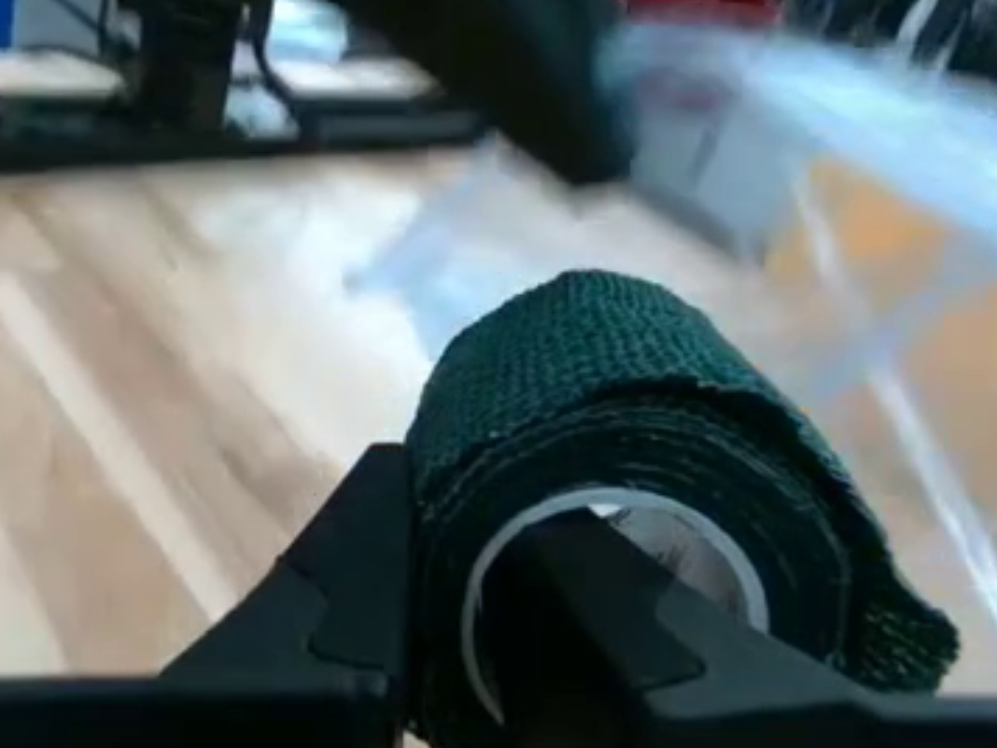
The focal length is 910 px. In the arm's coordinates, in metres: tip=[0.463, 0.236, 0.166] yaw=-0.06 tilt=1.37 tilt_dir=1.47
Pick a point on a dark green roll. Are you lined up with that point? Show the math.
Dark green roll: pixel (595, 388)
Going straight down, the gripper lands at: (453, 488)
Error right in the image ≈ 0.007 m
Error up in the image ≈ -0.012 m (measured parallel to the ground, though from here the point appears above the landing spot)
Image right, in the arm's axes = (cos(yaw), sin(yaw)) = (cos(-0.06), sin(-0.06)) = (0.998, -0.060)
Image up, in the arm's axes = (-sin(yaw), cos(yaw)) = (0.060, 0.998)
Move = error right × image right + error up × image up = 0.007 × (0.998, -0.060) + (-0.012) × (0.060, 0.998) = (0.006, -0.012) m
New position = tip + move = (0.463, 0.236) + (0.006, -0.012) = (0.469, 0.224) m
Distance to move = √(0.006² + (-0.012)²) = 0.013 m
Lined up (within 0.02 m)? 0.013 < 0.02, so yes
